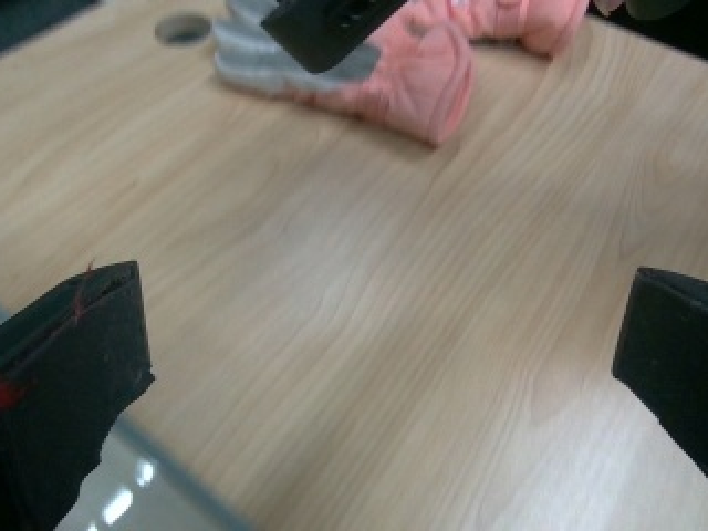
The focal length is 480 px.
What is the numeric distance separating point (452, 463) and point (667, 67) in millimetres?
385

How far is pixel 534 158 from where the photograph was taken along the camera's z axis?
348 millimetres

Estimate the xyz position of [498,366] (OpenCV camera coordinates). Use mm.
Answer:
(78, 55, 263)

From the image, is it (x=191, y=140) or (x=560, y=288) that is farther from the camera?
(x=191, y=140)

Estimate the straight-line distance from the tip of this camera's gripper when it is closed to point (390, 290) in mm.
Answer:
171

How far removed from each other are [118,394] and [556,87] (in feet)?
1.34

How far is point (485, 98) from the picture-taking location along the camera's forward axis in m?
0.38

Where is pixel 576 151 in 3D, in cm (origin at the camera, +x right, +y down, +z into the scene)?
(16.1, -8.3, 35.4)

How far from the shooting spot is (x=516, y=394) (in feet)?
0.84

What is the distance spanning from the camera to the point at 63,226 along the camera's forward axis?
0.967 feet

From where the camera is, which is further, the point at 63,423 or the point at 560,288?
the point at 560,288

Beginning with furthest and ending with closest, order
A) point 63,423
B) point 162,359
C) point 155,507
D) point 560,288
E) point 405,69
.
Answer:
1. point 405,69
2. point 560,288
3. point 162,359
4. point 155,507
5. point 63,423

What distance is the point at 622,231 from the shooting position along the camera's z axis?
0.32 m

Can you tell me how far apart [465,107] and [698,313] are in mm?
311

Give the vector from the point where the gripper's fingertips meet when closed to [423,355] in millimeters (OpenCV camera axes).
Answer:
(32, 41, 150)

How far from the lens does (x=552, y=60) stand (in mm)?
409

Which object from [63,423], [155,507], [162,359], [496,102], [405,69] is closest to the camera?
[63,423]

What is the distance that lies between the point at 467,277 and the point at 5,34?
1.66 m

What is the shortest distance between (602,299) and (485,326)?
75mm

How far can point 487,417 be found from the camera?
248 mm

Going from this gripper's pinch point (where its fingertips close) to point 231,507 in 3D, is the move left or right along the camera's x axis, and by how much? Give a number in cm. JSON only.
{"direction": "left", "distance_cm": 6.2}

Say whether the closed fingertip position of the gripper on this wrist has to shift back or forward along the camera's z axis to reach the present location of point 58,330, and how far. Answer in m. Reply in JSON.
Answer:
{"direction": "back", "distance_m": 0.050}

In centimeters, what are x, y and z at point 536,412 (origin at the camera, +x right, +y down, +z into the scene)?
(9.4, 7.6, 25.0)

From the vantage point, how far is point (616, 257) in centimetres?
30.6

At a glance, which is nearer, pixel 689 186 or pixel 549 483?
pixel 549 483

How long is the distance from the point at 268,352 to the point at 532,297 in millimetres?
156

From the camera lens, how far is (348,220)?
1.016 feet
